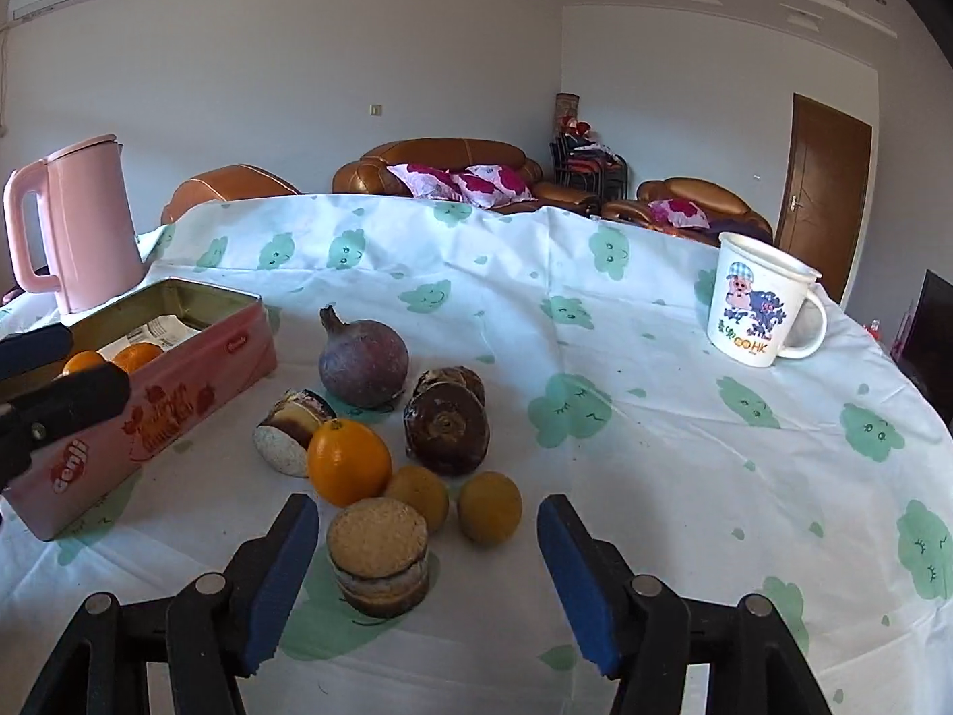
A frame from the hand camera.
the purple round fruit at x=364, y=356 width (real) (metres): 0.045
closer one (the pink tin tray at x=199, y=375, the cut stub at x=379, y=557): cut stub
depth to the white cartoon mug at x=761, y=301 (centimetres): 24.4
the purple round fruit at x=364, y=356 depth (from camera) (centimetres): 20.4
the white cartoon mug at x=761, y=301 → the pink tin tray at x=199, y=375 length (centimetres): 40.3
